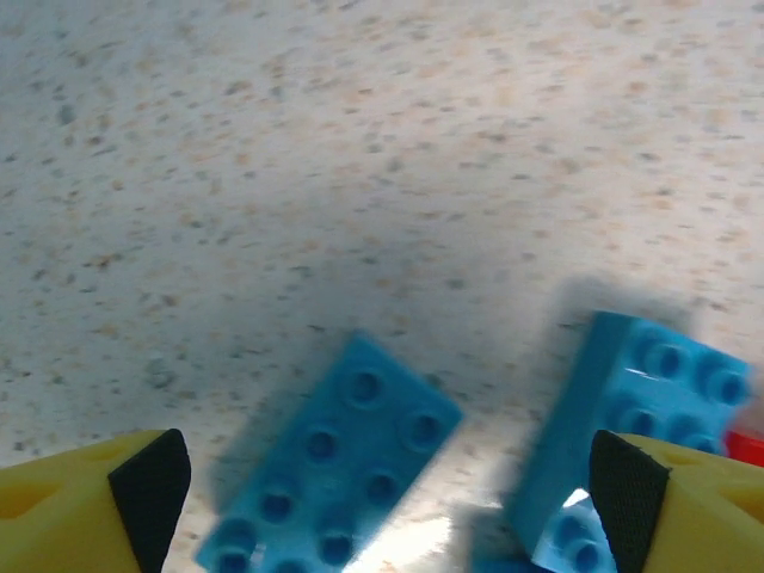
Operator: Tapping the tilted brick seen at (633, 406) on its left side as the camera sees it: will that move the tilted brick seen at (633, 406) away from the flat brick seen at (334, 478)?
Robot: yes
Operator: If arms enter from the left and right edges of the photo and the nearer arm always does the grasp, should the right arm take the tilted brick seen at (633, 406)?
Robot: yes
